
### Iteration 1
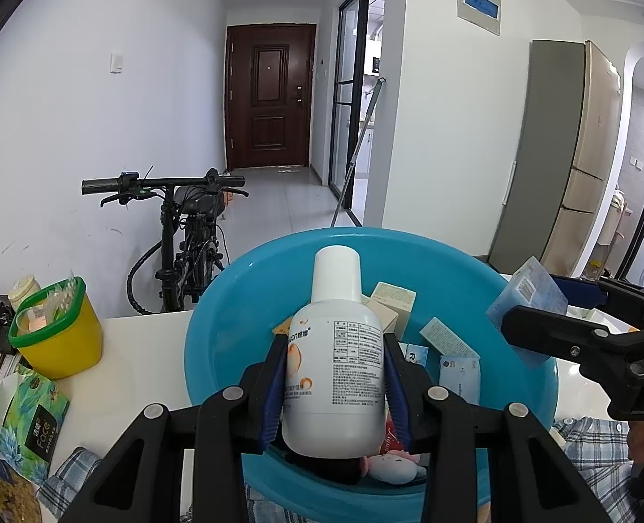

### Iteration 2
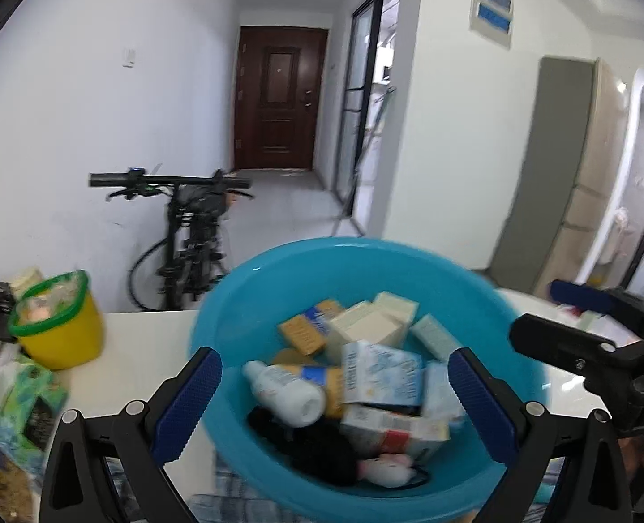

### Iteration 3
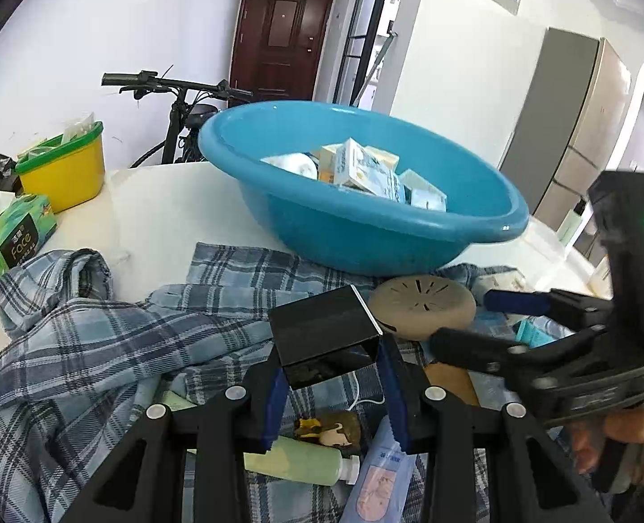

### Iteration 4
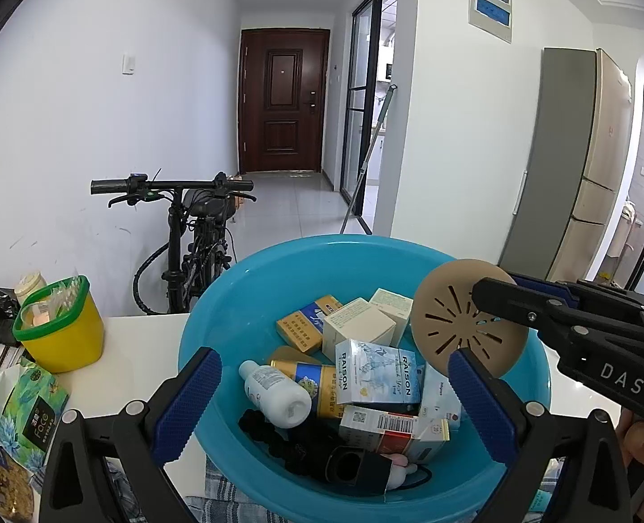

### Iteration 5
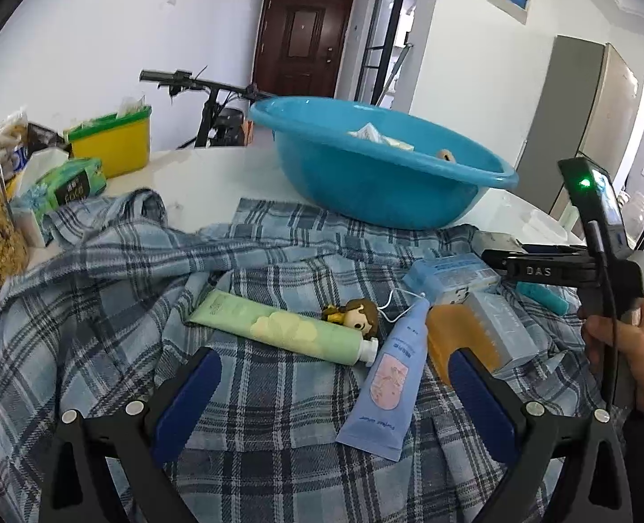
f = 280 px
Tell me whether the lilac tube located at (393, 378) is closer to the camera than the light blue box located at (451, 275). yes
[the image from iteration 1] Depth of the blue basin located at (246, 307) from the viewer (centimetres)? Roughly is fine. 28 cm
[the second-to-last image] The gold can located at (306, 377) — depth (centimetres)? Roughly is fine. 25 cm
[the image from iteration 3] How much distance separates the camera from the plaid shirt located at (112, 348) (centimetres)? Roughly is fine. 12 cm
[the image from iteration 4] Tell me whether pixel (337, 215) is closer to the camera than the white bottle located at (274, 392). no
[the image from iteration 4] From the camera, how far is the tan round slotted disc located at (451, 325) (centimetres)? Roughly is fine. 15 cm
